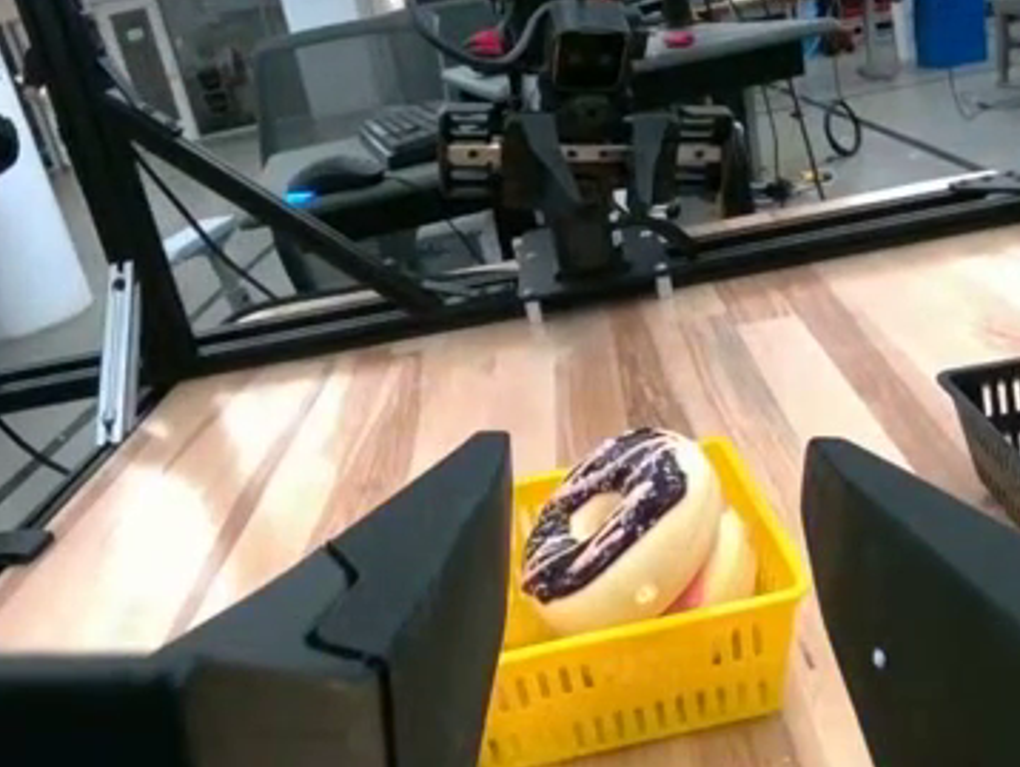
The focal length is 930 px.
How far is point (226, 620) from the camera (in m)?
0.063
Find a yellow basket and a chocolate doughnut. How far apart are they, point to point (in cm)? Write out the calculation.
Yellow basket: pixel (670, 677), depth ≈ 30.0 cm
Chocolate doughnut: pixel (625, 528), depth ≈ 30.6 cm
Gap in the image plane ≈ 4.9 cm
Depth gap = 30.6 - 30.0 = 0.6 cm
Distance = √(gap in the image plane² + depth gap²) = √(4.9² + 0.6²) = 4.9 cm
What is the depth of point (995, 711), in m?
0.066
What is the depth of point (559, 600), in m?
0.309
